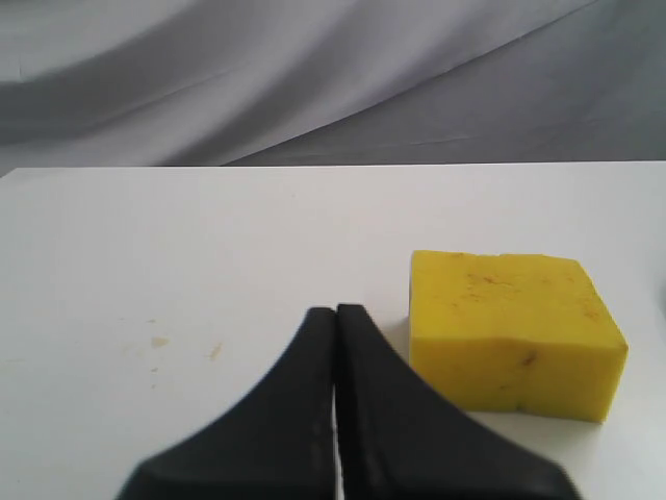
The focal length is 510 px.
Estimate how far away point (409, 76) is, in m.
1.07
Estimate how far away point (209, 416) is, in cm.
34.1
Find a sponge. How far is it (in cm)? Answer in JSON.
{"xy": [510, 329], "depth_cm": 30.8}
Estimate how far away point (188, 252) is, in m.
0.52
